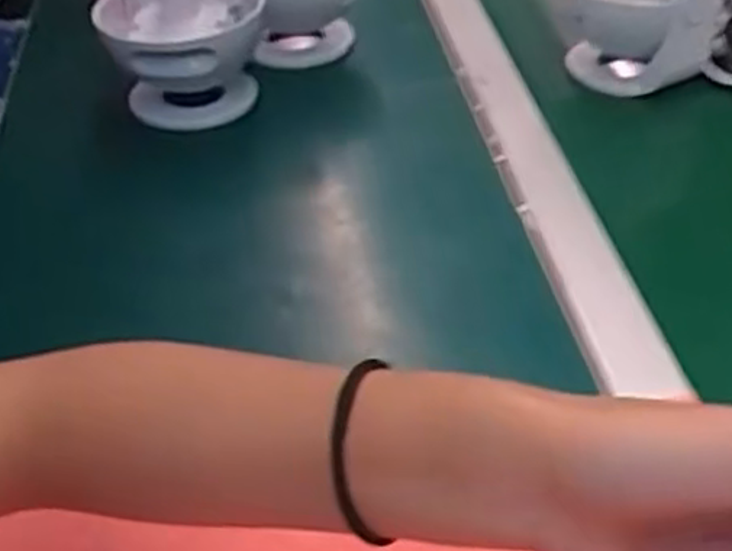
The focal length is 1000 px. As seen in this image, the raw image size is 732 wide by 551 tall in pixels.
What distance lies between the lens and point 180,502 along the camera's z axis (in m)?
0.348

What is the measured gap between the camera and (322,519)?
1.067 ft

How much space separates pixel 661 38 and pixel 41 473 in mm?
557

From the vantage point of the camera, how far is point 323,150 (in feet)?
2.367

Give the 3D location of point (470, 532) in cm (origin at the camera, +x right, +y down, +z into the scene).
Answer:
(3.1, 7.7, 29.3)

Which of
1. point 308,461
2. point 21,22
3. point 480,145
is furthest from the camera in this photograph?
point 21,22

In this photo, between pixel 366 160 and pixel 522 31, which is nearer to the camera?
pixel 366 160

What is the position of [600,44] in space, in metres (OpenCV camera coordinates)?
(0.179, -0.176, 0.759)

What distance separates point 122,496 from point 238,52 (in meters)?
0.452

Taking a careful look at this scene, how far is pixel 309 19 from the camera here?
2.645ft

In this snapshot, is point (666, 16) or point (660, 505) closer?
point (660, 505)

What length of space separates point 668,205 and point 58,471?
2.558 ft

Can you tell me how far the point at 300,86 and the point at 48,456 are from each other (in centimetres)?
49.6

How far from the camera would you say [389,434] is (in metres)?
0.302

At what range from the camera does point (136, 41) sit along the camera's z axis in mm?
683

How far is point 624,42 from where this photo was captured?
2.468 feet

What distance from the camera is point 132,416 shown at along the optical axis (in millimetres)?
345

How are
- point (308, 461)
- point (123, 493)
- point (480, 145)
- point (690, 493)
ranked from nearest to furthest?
point (690, 493) < point (308, 461) < point (123, 493) < point (480, 145)

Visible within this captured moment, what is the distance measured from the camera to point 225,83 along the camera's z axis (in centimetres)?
76.8

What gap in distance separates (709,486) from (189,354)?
17.9cm

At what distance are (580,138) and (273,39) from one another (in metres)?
0.323

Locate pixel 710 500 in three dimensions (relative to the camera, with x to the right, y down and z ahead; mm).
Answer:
(89, 58, 253)

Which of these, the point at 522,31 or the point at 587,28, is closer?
the point at 587,28
